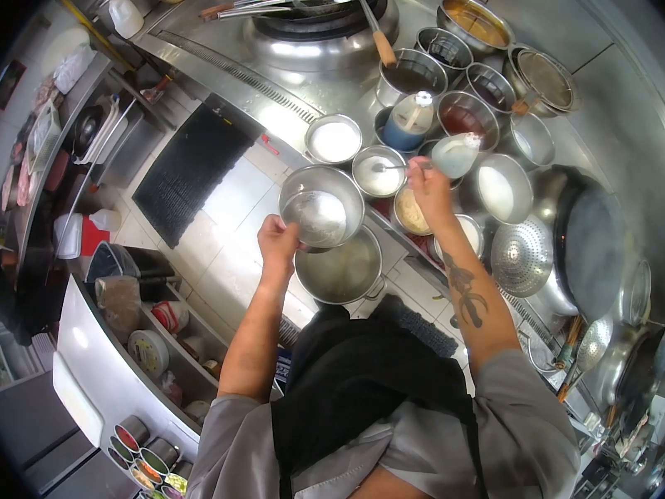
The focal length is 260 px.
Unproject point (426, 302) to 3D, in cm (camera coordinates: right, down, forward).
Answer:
(52.9, 30.0, 135.0)

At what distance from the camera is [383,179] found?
1.869 ft

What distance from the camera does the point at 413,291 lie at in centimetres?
136.8

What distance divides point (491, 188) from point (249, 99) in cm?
70.0

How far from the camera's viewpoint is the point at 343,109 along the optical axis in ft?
2.214

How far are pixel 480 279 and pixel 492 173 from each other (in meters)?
0.354

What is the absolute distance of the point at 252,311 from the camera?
41.2cm

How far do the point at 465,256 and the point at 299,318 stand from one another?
3.774ft

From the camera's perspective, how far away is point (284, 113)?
61.9cm

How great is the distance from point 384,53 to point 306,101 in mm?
333

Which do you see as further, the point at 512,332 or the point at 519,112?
the point at 519,112

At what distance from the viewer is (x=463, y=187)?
600 millimetres

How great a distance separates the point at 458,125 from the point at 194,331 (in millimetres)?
1403

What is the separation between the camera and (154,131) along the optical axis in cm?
125.1

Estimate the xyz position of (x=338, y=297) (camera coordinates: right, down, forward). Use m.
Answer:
(0.023, 0.179, 0.945)

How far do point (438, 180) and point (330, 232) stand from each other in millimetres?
296

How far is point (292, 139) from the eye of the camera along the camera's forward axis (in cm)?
65.1

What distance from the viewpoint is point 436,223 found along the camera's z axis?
0.414m

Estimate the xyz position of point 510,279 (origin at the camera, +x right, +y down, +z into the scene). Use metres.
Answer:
(0.536, 0.088, 0.631)
